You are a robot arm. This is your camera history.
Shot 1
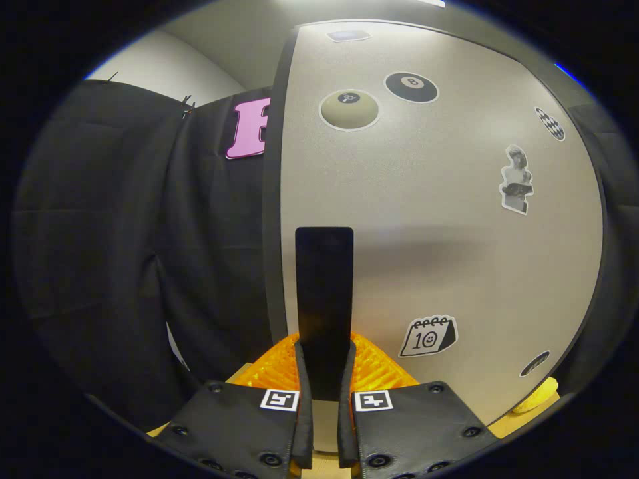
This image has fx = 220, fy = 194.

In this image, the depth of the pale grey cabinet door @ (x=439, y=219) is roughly twelve centimetres.
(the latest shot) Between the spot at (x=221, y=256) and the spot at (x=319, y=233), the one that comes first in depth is the spot at (x=319, y=233).
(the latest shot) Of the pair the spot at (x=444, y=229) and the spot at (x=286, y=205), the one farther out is the spot at (x=286, y=205).
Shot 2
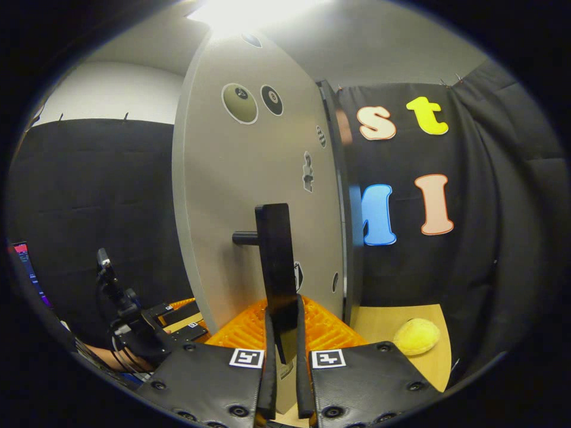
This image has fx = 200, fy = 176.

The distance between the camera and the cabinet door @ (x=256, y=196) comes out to fifteen centimetres.
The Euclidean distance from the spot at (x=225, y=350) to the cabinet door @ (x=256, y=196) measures thirteen centimetres.
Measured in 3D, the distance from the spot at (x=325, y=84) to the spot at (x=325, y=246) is forty-three centimetres.
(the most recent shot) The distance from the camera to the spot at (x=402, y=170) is seventy-two centimetres.
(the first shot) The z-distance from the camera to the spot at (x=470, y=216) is eleven centimetres.
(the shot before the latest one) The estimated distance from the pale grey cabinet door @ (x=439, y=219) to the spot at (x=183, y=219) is forty-one centimetres.
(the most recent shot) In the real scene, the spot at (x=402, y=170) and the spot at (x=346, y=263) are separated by sixty-two centimetres, point to point.
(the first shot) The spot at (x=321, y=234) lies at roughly ten centimetres from the camera.
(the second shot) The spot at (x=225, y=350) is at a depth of six centimetres.
